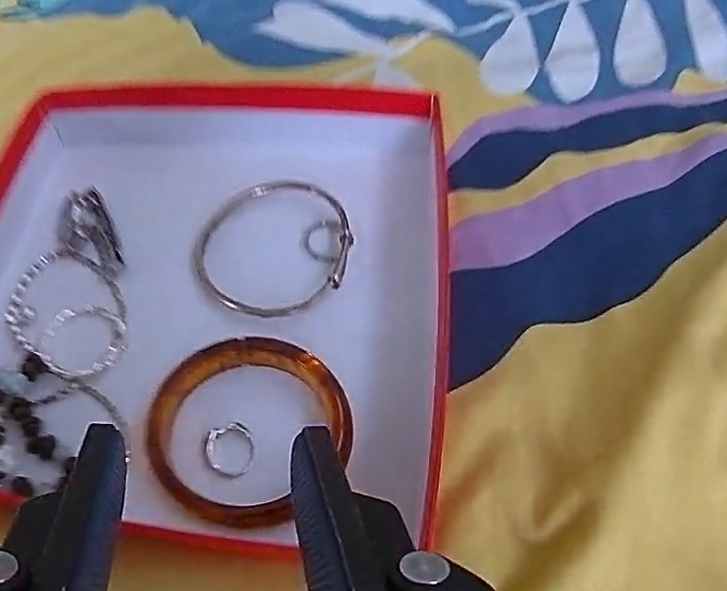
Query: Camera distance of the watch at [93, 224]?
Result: 28.9 cm
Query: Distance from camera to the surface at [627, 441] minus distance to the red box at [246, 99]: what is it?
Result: -8.7 cm
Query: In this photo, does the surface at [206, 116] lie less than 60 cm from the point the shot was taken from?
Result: yes
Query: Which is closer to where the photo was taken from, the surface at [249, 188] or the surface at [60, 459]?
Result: the surface at [60, 459]
